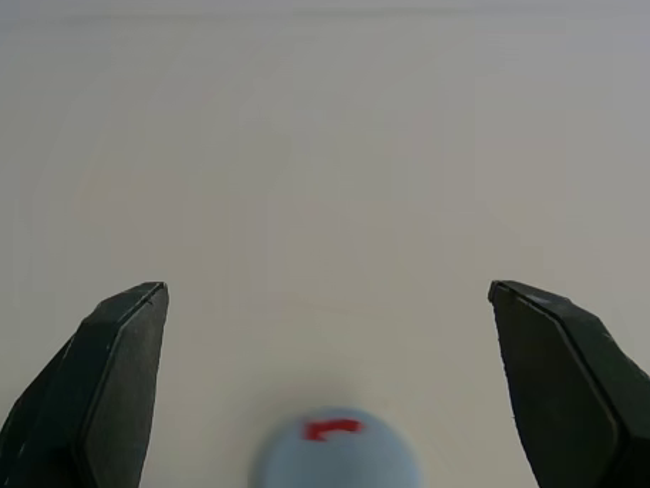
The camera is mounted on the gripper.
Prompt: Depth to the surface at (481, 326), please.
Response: 20.6 centimetres

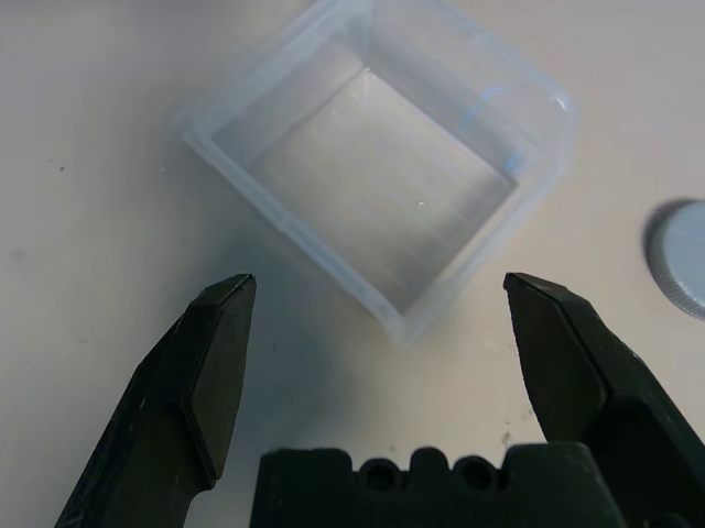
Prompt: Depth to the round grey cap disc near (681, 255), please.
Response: 16.7 centimetres

